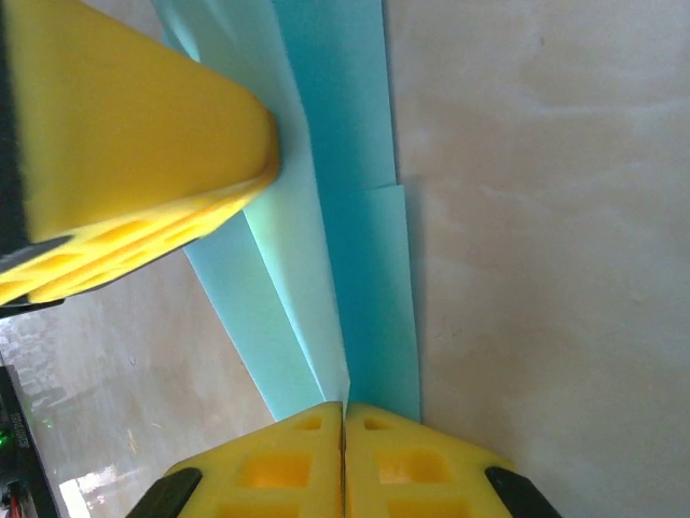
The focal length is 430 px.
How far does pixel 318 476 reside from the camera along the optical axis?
62 millimetres

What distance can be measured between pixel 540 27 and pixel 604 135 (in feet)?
0.067

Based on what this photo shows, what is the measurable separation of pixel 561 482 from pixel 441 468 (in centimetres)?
1.9

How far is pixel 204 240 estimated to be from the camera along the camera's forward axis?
0.136 meters

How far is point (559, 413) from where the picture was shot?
0.067m

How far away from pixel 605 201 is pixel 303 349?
0.231 ft

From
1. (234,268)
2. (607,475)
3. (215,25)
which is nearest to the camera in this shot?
(607,475)

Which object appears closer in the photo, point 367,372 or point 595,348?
point 595,348

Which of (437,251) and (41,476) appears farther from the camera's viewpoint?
(41,476)

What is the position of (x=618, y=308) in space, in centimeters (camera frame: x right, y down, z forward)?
(4.0, 0.6, 6.1)

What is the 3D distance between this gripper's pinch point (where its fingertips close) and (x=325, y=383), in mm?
10

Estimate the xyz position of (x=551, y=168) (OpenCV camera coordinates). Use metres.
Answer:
(0.032, -0.015, 0.066)

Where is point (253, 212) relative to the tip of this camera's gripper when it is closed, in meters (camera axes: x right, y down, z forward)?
(-0.023, -0.048, 0.010)

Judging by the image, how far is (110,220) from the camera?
2.35 inches

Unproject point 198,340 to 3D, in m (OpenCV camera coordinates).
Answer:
(-0.050, 0.026, 0.145)

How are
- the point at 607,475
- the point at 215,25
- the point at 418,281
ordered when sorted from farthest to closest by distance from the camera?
the point at 215,25
the point at 418,281
the point at 607,475

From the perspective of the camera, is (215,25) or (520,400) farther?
(215,25)

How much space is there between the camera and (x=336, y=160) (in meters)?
0.092

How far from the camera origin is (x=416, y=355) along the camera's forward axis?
0.084m

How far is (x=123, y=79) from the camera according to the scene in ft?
0.198

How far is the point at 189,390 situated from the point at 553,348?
12.7cm

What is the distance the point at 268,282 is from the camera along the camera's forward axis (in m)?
0.116

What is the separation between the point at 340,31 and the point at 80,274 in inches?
2.91

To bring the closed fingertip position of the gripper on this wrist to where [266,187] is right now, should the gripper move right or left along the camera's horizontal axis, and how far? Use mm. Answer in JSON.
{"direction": "left", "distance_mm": 18}

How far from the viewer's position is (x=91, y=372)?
229 millimetres

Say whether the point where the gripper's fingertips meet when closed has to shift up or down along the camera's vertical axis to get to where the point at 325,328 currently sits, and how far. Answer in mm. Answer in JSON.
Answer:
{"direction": "up", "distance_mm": 21}

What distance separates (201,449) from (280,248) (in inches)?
3.59
